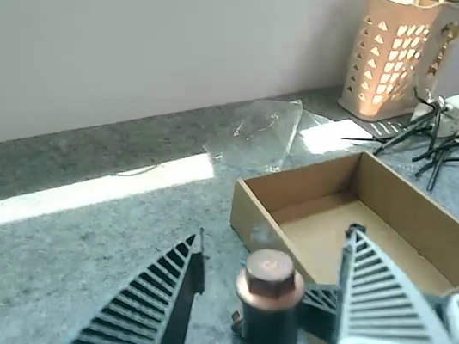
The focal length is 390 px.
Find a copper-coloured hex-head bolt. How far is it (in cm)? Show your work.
Location: (271, 269)
Edges: (246, 273), (294, 273)
Apparent span = 294 - 246 = 48 px
True span ≈ 1.5 cm
Distance = focal length × true span / apparent span = 390 × 1.5 / 48 = 12.2 cm
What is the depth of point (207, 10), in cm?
47.2
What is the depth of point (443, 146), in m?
0.52
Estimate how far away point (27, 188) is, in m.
0.37
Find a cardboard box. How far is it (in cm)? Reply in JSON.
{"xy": [297, 212], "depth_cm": 38.3}
